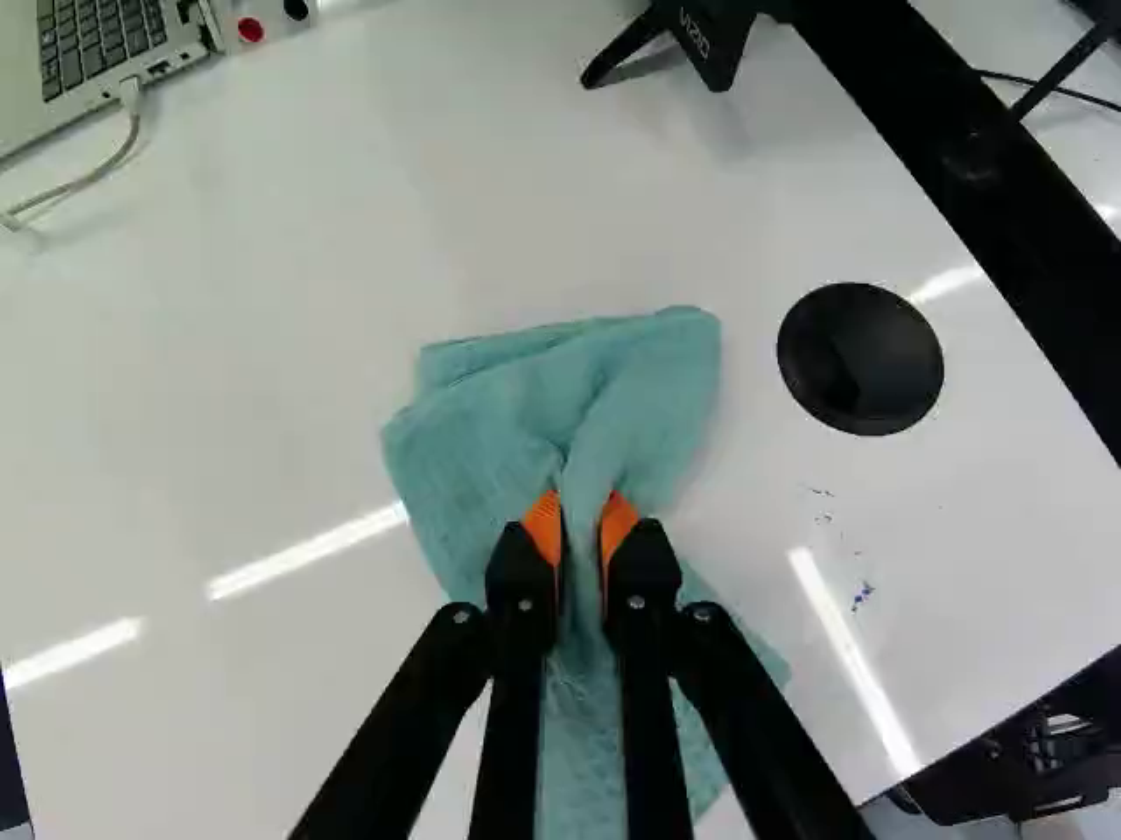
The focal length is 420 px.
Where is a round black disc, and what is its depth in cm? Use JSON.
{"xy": [862, 357], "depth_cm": 22.6}
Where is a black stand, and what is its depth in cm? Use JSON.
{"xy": [694, 35], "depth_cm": 21.3}
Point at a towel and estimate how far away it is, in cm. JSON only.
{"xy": [650, 396], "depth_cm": 19.6}
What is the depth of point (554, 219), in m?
0.252
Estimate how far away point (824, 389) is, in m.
0.223
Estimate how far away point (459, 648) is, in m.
0.116
